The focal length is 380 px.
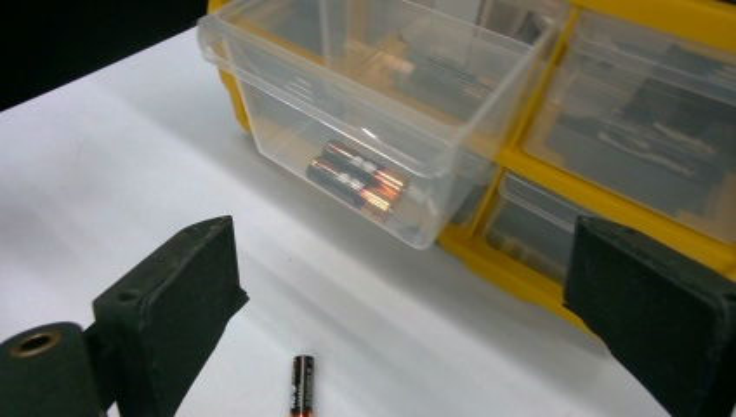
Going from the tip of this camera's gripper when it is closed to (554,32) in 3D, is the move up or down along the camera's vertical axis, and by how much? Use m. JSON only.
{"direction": "up", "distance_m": 0.082}

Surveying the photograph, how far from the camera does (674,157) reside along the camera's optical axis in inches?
6.85

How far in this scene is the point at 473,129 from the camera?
12.2cm

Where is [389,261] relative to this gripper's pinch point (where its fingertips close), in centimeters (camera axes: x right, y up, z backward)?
(0.9, -3.7, -19.7)

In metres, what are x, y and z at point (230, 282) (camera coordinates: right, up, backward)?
(-0.033, -0.018, -0.090)

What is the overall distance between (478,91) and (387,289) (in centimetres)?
16.8

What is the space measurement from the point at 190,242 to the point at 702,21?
0.185 meters

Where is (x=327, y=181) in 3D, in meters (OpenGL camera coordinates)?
(-0.020, 0.014, -0.193)

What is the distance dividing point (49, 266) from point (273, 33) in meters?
0.274

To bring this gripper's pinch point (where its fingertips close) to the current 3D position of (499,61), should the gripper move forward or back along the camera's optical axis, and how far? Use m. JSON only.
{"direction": "forward", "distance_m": 0.054}

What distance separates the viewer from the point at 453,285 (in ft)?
0.976

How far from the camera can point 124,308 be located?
5.9 cm

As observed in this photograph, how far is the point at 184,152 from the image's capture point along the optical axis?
381mm

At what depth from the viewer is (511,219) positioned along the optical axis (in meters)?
0.260

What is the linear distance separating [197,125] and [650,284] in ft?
1.387

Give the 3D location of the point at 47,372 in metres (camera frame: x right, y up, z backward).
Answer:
(-0.045, -0.023, -0.053)

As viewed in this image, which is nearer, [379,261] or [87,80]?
[379,261]

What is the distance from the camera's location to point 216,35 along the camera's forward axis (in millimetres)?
152

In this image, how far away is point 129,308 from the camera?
59 millimetres

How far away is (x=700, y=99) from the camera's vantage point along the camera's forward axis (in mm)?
154

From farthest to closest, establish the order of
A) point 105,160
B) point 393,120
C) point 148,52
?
1. point 148,52
2. point 105,160
3. point 393,120

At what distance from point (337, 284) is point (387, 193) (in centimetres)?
14.3

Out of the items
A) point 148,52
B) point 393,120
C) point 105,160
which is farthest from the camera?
point 148,52

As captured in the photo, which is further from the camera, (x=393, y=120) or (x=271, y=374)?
(x=271, y=374)

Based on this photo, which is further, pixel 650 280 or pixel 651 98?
pixel 651 98

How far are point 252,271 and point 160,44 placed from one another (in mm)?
385

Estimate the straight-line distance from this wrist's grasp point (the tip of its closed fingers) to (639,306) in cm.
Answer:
6.1
